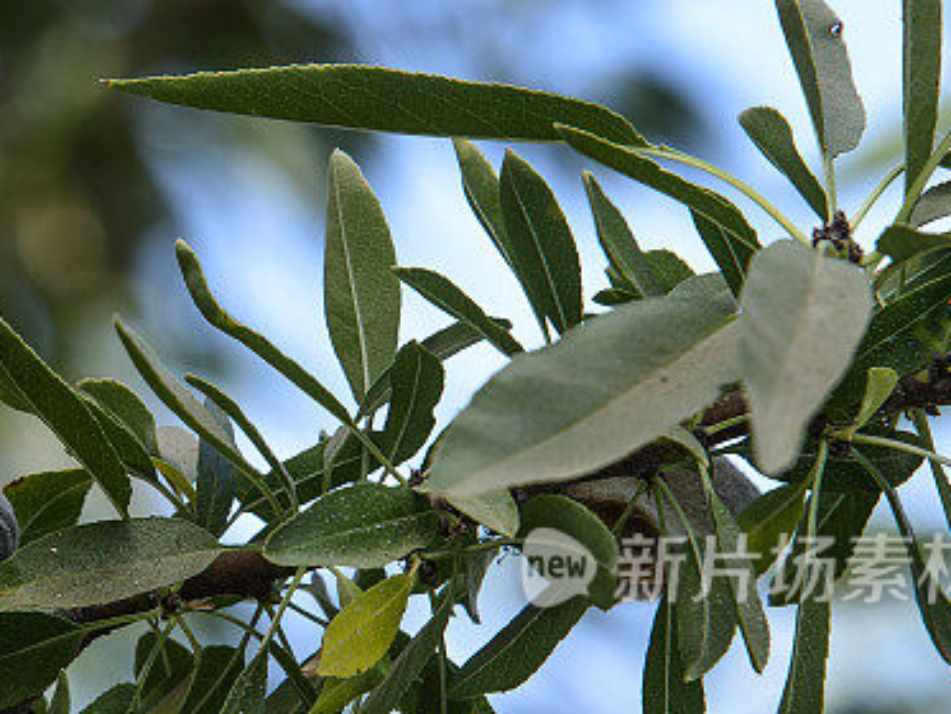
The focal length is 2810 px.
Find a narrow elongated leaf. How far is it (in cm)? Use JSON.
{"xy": [381, 103], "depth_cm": 33.1}
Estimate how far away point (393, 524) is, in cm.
32.5
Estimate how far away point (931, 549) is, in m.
0.348
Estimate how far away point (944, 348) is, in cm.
33.8
